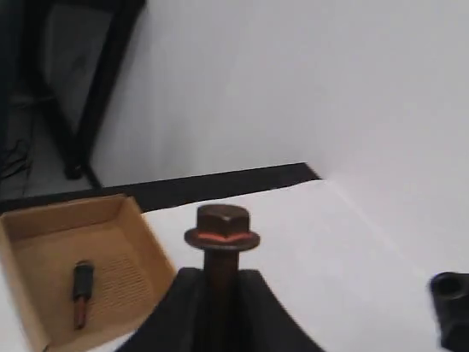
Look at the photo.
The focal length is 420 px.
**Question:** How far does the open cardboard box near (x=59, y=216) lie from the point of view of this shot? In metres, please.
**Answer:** 0.484 m

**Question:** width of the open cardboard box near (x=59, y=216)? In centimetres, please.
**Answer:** 15.8 cm

